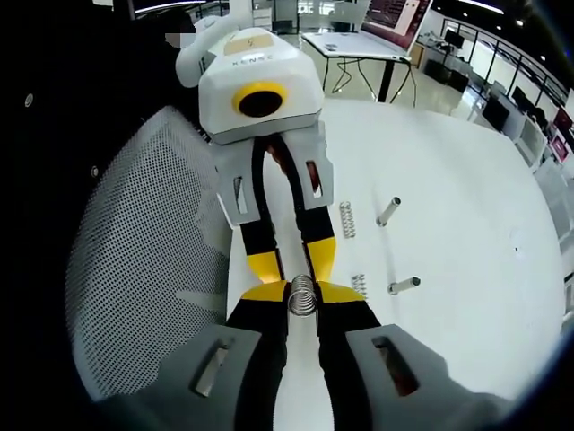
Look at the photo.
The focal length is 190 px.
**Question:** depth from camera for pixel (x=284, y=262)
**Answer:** around 24.0 cm

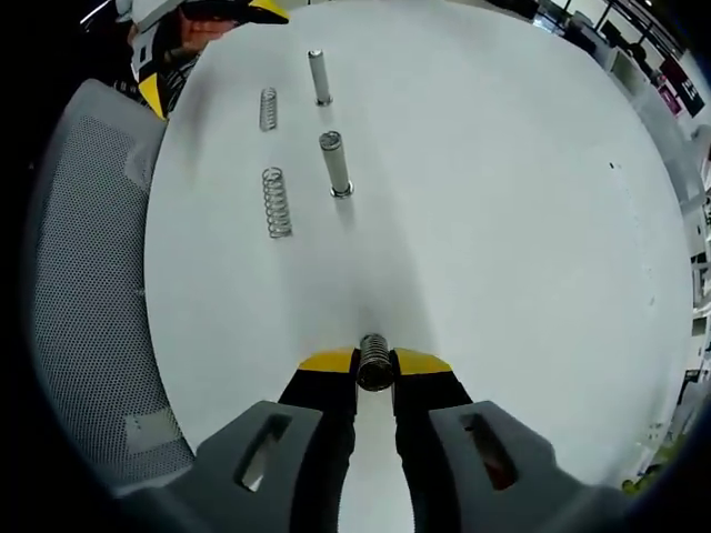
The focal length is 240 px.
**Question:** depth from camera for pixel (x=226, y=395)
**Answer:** around 12.6 cm

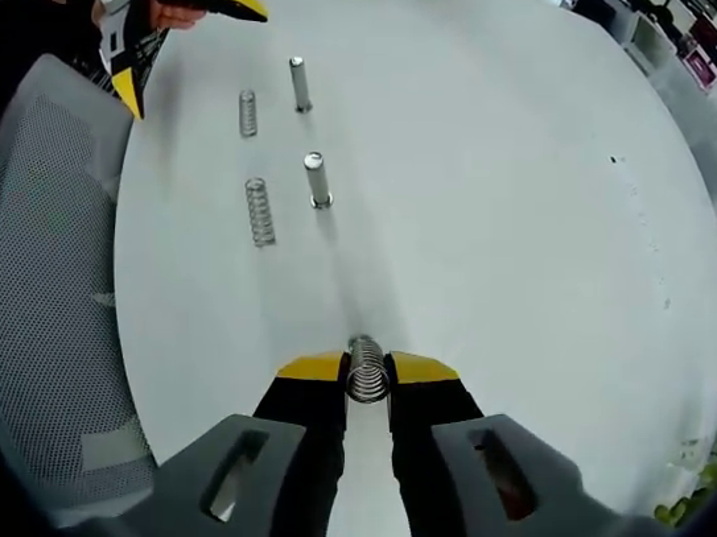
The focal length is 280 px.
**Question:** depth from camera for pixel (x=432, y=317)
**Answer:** around 19.3 cm

